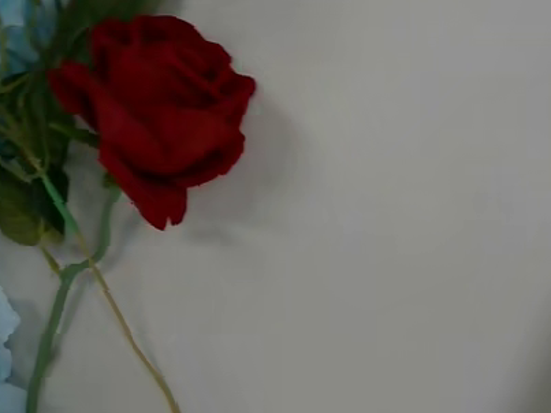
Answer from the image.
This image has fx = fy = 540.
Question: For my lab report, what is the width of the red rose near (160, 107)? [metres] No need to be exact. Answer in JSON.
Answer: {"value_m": 0.08}

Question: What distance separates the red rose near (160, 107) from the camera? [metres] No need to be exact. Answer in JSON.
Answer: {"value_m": 0.22}

